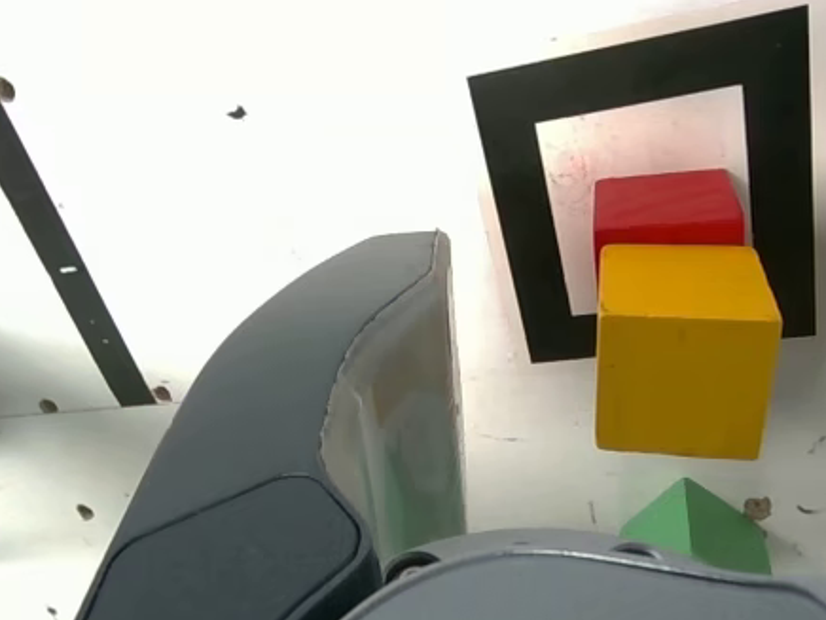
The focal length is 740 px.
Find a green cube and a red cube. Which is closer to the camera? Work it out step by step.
Green cube: pixel (698, 528), depth: about 26.7 cm
Red cube: pixel (667, 205), depth: about 20.9 cm
Comparison: 20.9 < 26.7
Closer to the camera: red cube
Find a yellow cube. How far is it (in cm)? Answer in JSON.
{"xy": [686, 347], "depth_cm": 16.9}
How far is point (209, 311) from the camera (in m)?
0.296
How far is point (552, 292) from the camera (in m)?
0.260
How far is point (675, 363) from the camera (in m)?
0.172
